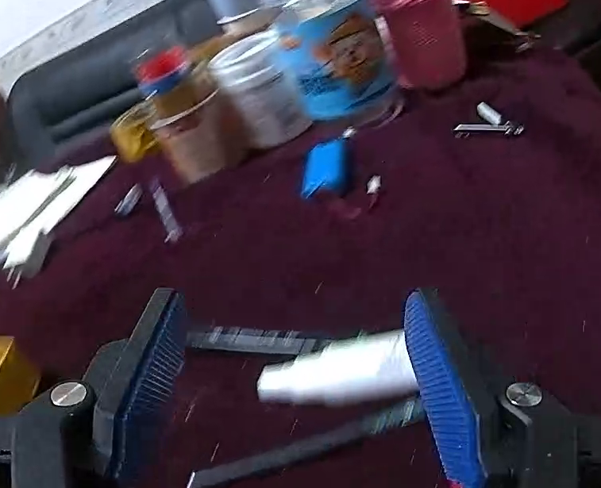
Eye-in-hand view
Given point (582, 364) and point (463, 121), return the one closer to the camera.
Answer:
Point (582, 364)
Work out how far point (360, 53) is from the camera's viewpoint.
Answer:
0.412 meters
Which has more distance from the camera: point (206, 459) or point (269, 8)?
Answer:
Point (269, 8)
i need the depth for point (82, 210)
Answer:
0.589 meters
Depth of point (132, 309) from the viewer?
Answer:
0.393 meters
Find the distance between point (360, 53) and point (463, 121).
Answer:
0.111 meters
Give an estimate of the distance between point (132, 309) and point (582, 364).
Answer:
0.335 meters
